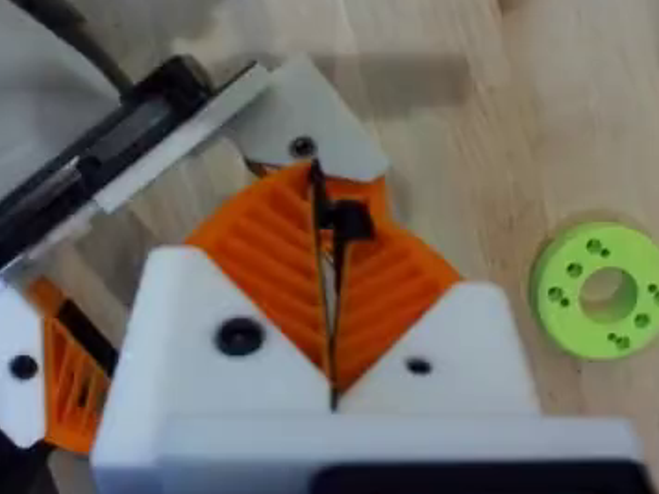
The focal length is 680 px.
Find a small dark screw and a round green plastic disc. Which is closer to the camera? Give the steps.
Small dark screw: at (239, 333), depth ≈ 14.3 cm
Round green plastic disc: at (604, 324), depth ≈ 42.6 cm
Compare the depths: 14.3 < 42.6
Answer: small dark screw
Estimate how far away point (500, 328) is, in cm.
15.5
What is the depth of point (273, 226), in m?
0.177
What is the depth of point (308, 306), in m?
0.163
